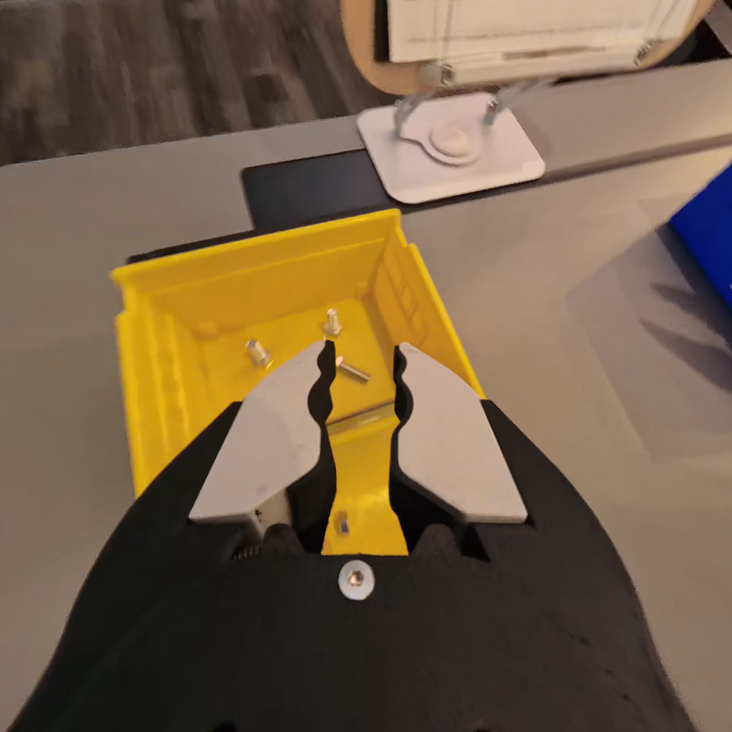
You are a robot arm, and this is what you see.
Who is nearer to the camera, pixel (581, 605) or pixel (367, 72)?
Pixel (581, 605)

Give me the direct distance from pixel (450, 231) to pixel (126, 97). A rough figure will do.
189 cm

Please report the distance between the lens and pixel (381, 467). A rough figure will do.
28 cm

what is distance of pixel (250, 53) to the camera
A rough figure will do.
155 cm

